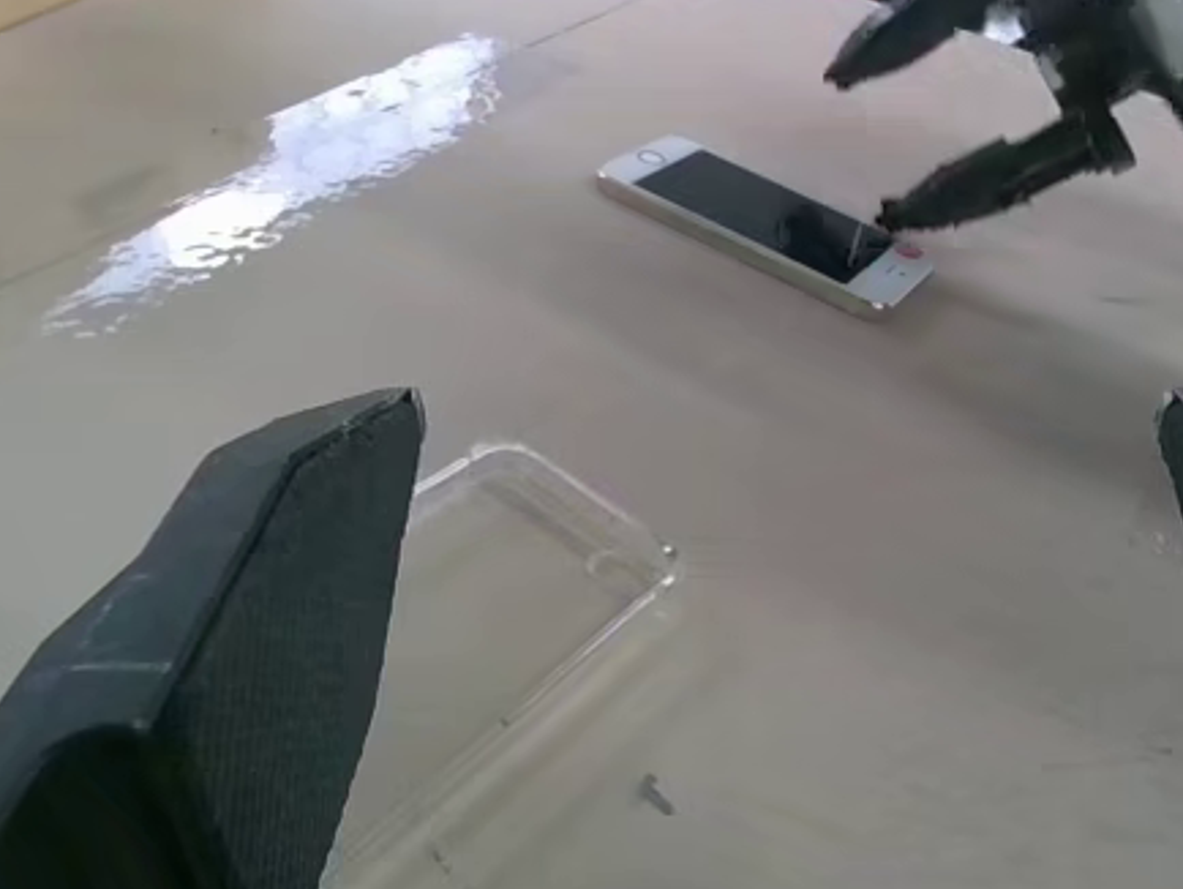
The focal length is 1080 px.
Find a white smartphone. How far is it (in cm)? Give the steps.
Pixel: (677, 181)
Edge pixels: (623, 155), (908, 291)
Apparent size = sqrt((908 - 623)^2 + (291 - 155)^2) = 316 px
Physical size ≈ 11.5 cm
Distance from the camera = focal length * physical size / apparent size = 1080 * 11.5 / 316 = 39.3 cm
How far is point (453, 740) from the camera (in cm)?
19.5
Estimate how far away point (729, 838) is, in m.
0.192
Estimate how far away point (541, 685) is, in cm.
20.9
